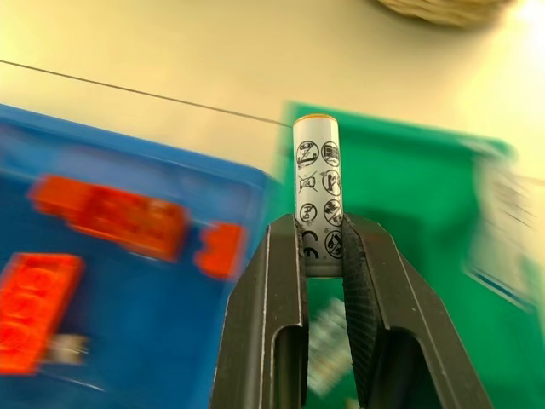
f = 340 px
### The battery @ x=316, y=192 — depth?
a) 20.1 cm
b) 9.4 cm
b)

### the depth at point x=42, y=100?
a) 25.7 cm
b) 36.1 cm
a)

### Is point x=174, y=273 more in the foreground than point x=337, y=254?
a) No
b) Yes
a)

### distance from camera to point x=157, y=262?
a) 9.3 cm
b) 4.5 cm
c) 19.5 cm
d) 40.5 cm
c)

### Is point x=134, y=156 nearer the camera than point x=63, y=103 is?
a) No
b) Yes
b)

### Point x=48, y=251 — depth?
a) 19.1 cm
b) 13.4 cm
a)

